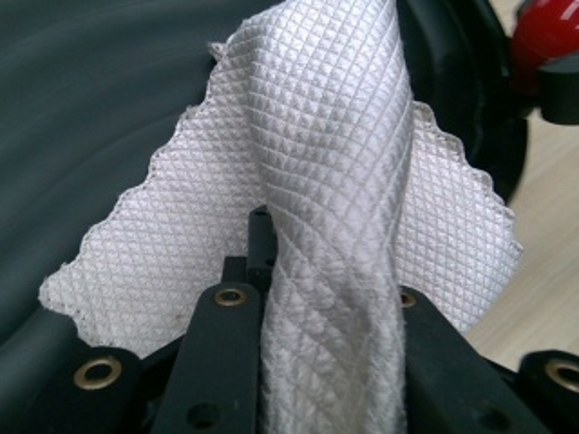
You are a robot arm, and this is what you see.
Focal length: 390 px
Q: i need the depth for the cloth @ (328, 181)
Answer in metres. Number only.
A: 0.078
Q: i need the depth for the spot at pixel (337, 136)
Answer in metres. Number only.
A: 0.081
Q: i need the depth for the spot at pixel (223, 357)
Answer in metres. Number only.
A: 0.061
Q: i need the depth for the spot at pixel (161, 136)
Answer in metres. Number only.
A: 0.181
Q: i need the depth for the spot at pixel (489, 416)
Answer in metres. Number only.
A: 0.054
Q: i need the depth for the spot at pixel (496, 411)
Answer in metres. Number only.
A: 0.054
